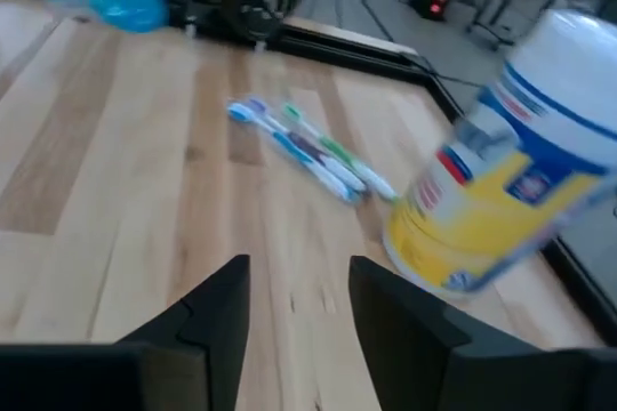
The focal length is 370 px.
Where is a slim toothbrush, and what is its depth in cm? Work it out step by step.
Position in the image: (240, 112)
Edges: (229, 104), (357, 199)
Size in the image = sqrt((357 - 229)**2 + (199 - 104)**2) = 159 px
True size ~ 18.4 cm
Depth = focal length * true size / size in the image = 370 * 18.4 / 159 = 42.8 cm
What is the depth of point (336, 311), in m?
0.293
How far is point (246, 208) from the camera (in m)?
0.343
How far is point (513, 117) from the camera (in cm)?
23.2
